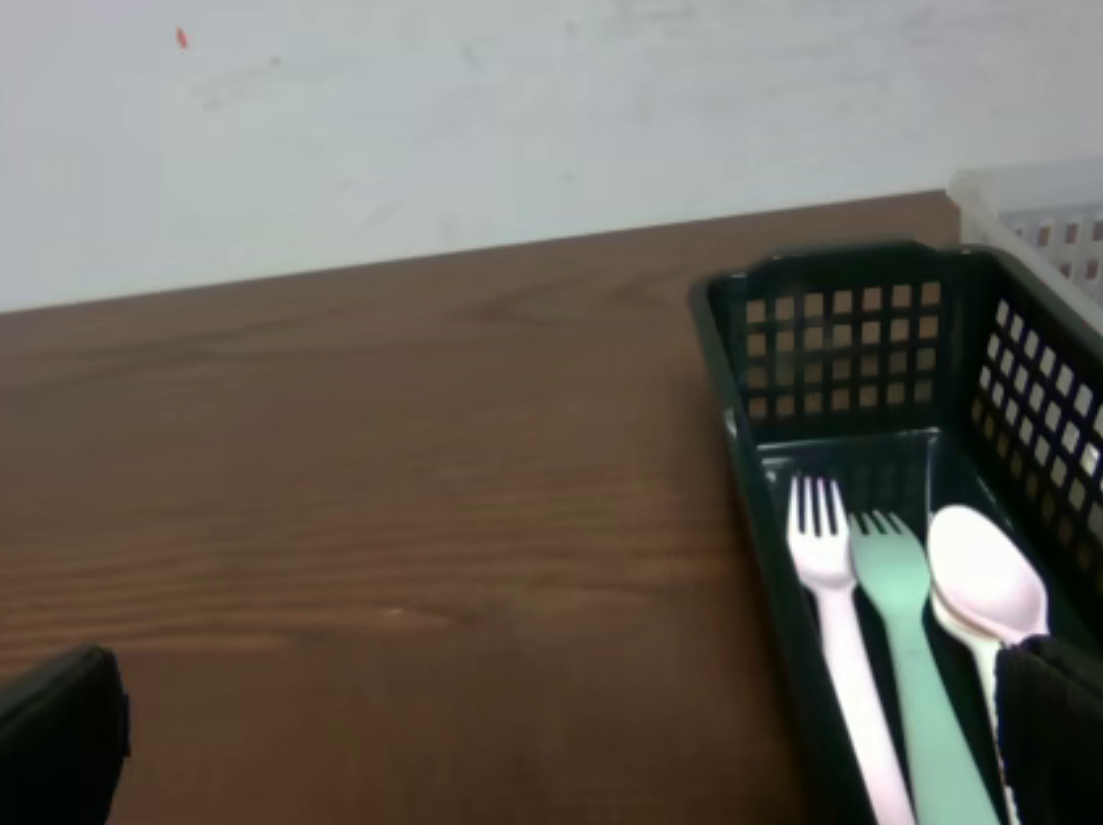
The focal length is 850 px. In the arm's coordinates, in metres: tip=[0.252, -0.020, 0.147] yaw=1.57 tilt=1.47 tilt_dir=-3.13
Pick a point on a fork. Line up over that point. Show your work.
Fork: pixel (821, 535)
Spot straight below the gripper: below the picture
Offset right in the picture ≈ 0.077 m
Offset up in the picture ≈ 0.180 m
Picture right, in the arm's axes = (cos(yaw), sin(yaw)) = (cos(1.57), sin(1.57)) = (0.001, 1.000)
Picture up, in the arm's axes = (-sin(yaw), cos(yaw)) = (-1.000, 0.001)
Move = offset right × picture right + offset up × picture up = 0.077 × (0.001, 1.000) + 0.180 × (-1.000, 0.001) = (-0.180, 0.077) m
Target = tip + move = (0.252, -0.020) + (-0.180, 0.077) = (0.072, 0.057) m
Distance to move = √((-0.180)² + 0.077²) = 0.196 m
Already lined up (within 0.02 m)? 0.196 ≥ 0.02, so no
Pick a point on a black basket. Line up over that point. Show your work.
Black basket: pixel (920, 381)
Spot straight below the gripper: below the picture
Offset right in the picture ≈ 0.133 m
Offset up in the picture ≈ 0.246 m
Picture right, in the arm's axes = (cos(yaw), sin(yaw)) = (cos(1.57), sin(1.57)) = (0.001, 1.000)
Picture up, in the arm's axes = (-sin(yaw), cos(yaw)) = (-1.000, 0.001)
Move = offset right × picture right + offset up × picture up = 0.133 × (0.001, 1.000) + 0.246 × (-1.000, 0.001) = (-0.246, 0.133) m
Target = tip + move = (0.252, -0.020) + (-0.246, 0.133) = (0.006, 0.113) m
Distance to move = √((-0.246)² + 0.133²) = 0.280 m
Already lined up (within 0.02 m)? 0.280 ≥ 0.02, so no
